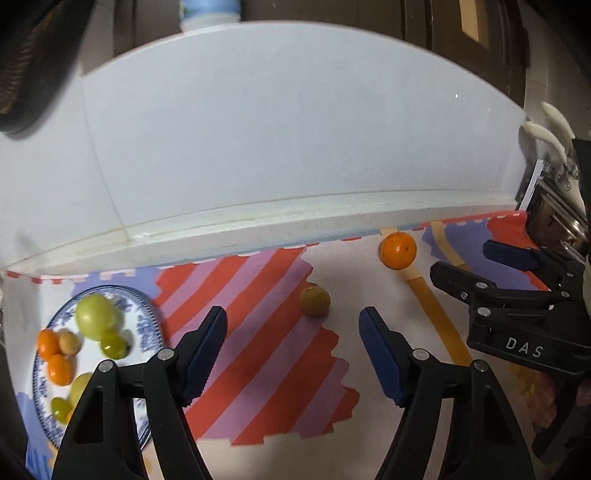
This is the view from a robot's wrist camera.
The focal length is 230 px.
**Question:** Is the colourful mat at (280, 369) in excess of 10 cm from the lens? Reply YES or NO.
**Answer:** YES

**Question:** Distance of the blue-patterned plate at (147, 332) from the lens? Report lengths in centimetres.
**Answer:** Looks like 17 cm.

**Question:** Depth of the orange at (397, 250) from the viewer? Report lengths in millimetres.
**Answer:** About 224 mm.

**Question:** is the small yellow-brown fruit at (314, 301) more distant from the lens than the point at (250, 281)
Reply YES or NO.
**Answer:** NO

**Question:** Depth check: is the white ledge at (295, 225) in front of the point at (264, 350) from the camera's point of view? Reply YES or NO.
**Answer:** NO

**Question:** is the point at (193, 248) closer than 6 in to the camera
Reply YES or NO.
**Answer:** NO

